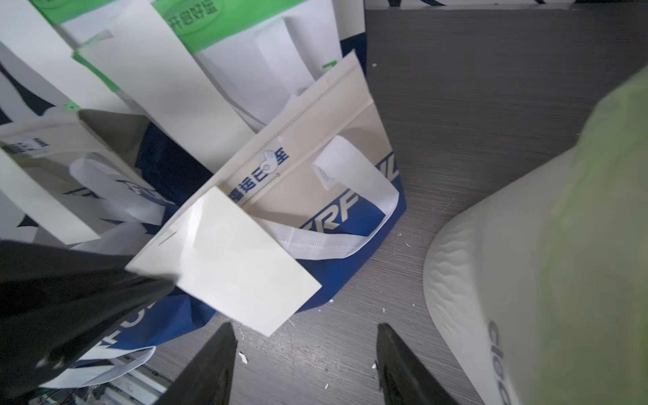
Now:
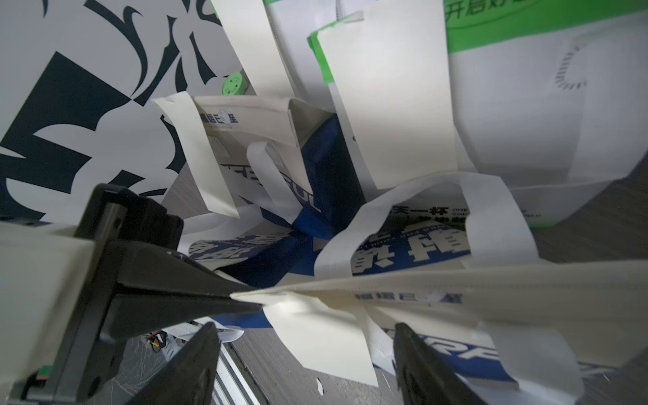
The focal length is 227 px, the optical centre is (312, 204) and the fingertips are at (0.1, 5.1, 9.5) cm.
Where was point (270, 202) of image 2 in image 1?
[128, 213]
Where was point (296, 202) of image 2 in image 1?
[153, 204]
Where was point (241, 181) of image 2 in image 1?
[95, 203]
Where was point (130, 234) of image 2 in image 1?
out of view
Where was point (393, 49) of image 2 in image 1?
[150, 55]
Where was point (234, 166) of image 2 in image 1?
[78, 190]
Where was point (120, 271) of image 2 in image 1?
out of view
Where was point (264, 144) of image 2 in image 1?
[83, 158]
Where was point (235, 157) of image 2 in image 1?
[71, 181]
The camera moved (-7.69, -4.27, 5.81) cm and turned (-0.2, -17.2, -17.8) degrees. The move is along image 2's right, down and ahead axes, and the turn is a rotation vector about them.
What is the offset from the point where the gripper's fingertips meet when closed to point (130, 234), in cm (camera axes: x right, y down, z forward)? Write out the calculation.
Match in image 1: out of view, so can't triangulate
Estimated depth ≈ 14.4 cm
Right of the camera = (x - centre x) · depth / focal length = (130 - 312) · 14.4 / 227 = -11.5 cm
Down from the camera = (y - centre y) · depth / focal length = (234 - 204) · 14.4 / 227 = 1.9 cm
Offset = (right, down, depth) - fingertips = (-11.5, 1.9, 14.4) - (0.1, 5.1, 9.5) = (-11.6, -3.2, 4.9) cm
Between the fingers? no
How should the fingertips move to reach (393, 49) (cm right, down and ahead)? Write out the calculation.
Match in image 1: (150, 55)
Lens distortion: small
With the camera's turn undone = (150, 55) rotated by (0.2, 17.2, 17.8) degrees = (280, 44)
Disparity in x = 280 - 393 = -113 px
Pixels from centre = 280 - 312 = -32 px
Depth = (focal length · move right - pixels from centre · move ahead) / disparity = (227 · (-7.69) - (-32) · 5.81) / (-113) = (-1745.63 - (-185.92)) / (-113) = -1559.71 / (-113) = 13.8 cm
Right of the camera ≈ 5.0 cm
Down from the camera ≈ -8.8 cm
Offset = (right, down, depth) - fingertips = (5.0, -8.8, 13.8) - (0.1, 5.1, 9.5) = (4.9, -13.9, 4.3) cm
Between the fingers? no
